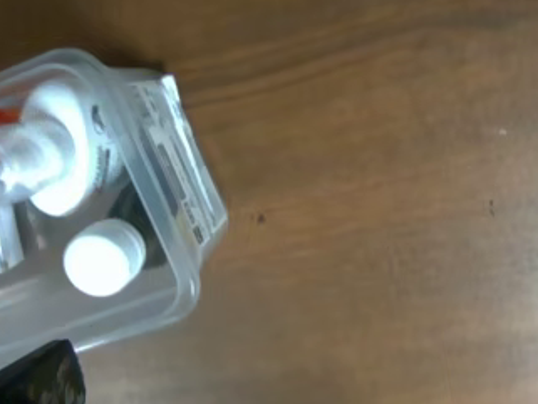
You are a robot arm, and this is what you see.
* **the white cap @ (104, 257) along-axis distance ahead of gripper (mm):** 124
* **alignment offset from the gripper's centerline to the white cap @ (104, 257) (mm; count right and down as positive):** [-97, 59]
